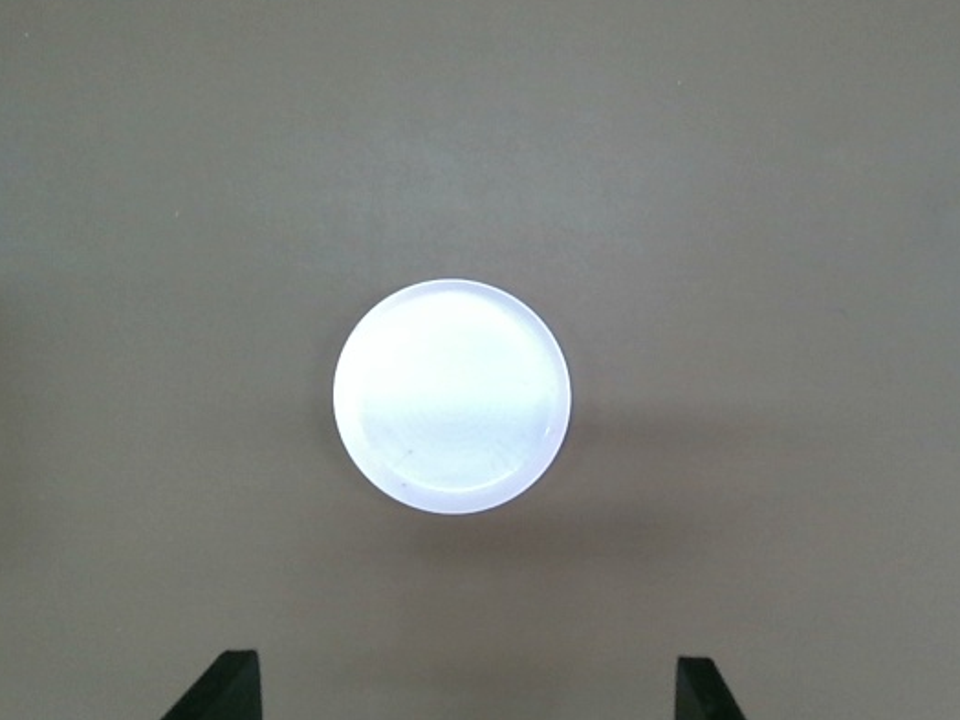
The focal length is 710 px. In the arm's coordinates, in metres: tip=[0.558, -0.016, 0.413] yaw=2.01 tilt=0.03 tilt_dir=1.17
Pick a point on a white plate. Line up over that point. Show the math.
White plate: at (453, 394)
Where the gripper would land: (493, 420)
Offset right in the picture ~ -0.031 m
Offset up in the picture ~ 0.022 m
Picture right, in the arm's axes = (cos(yaw), sin(yaw)) = (cos(2.01), sin(2.01)) = (-0.425, 0.905)
Picture up, in the arm's axes = (-sin(yaw), cos(yaw)) = (-0.905, -0.425)
Move = offset right * picture right + offset up * picture up = -0.031 * (-0.425, 0.905) + 0.022 * (-0.905, -0.425) = (-0.007, -0.037) m
Target = tip + move = (0.558, -0.016) + (-0.007, -0.037) = (0.551, -0.053) m
Length of the move = sqrt((-0.007)**2 + (-0.037)**2) = 0.038 m
Lined up before the move (within 0.02 m)? 0.038 >= 0.02, so no
